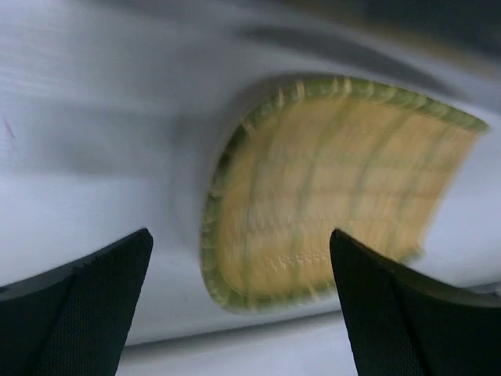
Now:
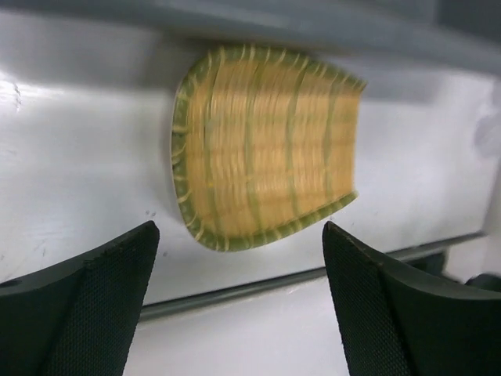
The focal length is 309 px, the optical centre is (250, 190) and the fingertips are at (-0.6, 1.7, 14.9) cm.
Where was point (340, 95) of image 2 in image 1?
[449, 140]
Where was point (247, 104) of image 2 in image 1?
[320, 145]
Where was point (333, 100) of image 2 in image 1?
[438, 146]
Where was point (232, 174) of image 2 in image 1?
[277, 220]
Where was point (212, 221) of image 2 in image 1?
[240, 277]
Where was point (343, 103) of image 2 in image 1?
[448, 150]
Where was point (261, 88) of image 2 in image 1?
[343, 127]
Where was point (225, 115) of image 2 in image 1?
[286, 156]
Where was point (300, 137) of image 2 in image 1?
[377, 185]
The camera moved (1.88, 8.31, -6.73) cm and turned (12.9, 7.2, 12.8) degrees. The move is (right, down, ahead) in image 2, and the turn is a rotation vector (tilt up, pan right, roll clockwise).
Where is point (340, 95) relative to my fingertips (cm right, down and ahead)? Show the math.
In image 1: (449, 140)
Lens distortion: small
With the camera's turn undone = (449, 140) rotated by (-12.9, -7.2, -12.8) degrees = (387, 176)
Disparity in y = 176 - 95 = 81 px
Pixels from centre = 176 - 190 = -14 px
Depth = (focal length × move down - pixels from centre × move ahead) / disparity = (309 × 8.31 - (-14) × (-6.73)) / 81 = (2567.79 - 94.22) / 81 = 2473.57 / 81 = 30.5 cm
Right of the camera ≈ 8.9 cm
Down from the camera ≈ -9.6 cm
Offset = (right, down, depth) - fingertips = (8.9, -9.6, 30.5) - (-0.6, 1.7, 14.9) = (9.5, -11.3, 15.6) cm
Would closing now pinch that exact spot? no
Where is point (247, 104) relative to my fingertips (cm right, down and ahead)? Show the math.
In image 1: (320, 145)
Lens distortion: small
With the camera's turn undone = (320, 145) rotated by (-12.9, -7.2, -12.8) degrees = (276, 205)
Disparity in y = 205 - 104 = 101 px
Pixels from centre = 205 - 190 = 15 px
Depth = (focal length × move down - pixels from centre × move ahead) / disparity = (309 × 8.31 - 15 × (-6.73)) / 101 = (2567.79 - (-100.95)) / 101 = 2668.74 / 101 = 26.4 cm
Right of the camera = (x - centre x) × depth / focal length = (247 - 250) × 26.4 / 309 = -0.3 cm
Down from the camera = (y - centre y) × depth / focal length = (104 - 190) × 26.4 / 309 = -7.3 cm
Offset = (right, down, depth) - fingertips = (-0.3, -7.3, 26.4) - (-0.6, 1.7, 14.9) = (0.3, -9.0, 11.5) cm
Would closing now pinch that exact spot? no
